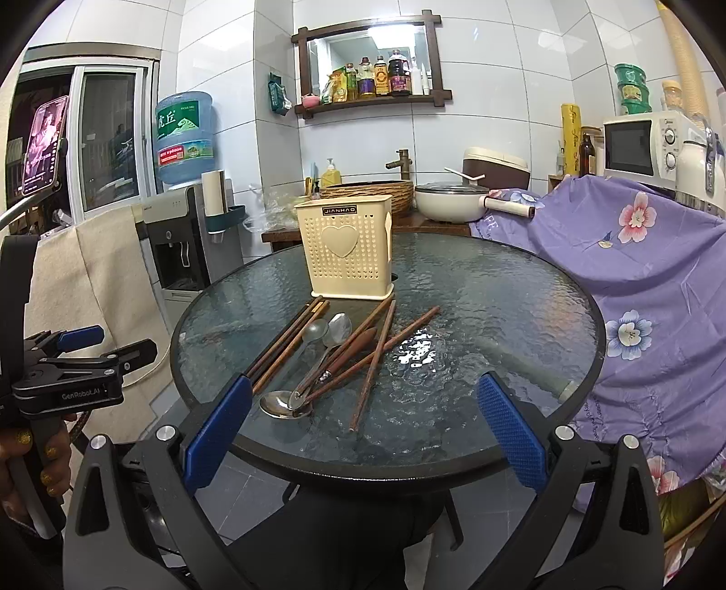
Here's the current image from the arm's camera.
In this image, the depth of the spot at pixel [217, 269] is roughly 1033 millimeters.
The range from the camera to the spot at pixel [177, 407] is 1075 millimeters.
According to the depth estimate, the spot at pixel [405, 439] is 206 millimeters from the camera.
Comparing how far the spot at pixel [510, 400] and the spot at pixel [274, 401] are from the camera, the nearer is the spot at pixel [510, 400].
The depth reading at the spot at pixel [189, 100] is 736 millimeters.
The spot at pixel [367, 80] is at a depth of 1031 millimeters.
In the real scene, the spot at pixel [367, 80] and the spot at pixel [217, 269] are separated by 1091 millimeters, point to point.
